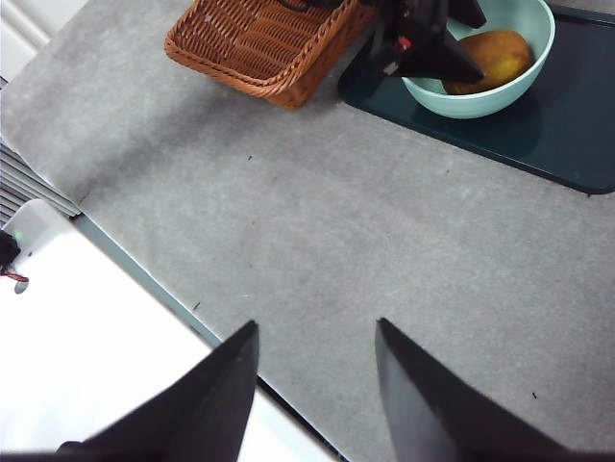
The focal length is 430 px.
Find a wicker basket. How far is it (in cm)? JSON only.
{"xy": [272, 52], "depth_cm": 49.2}
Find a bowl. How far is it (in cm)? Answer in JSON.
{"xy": [526, 16], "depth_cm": 34.9}
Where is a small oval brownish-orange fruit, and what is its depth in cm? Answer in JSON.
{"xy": [501, 52], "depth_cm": 33.8}
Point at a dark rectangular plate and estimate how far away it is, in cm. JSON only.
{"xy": [555, 134], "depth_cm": 34.3}
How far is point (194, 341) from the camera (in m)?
0.378
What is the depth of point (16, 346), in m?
0.443
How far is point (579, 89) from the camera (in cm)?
35.4
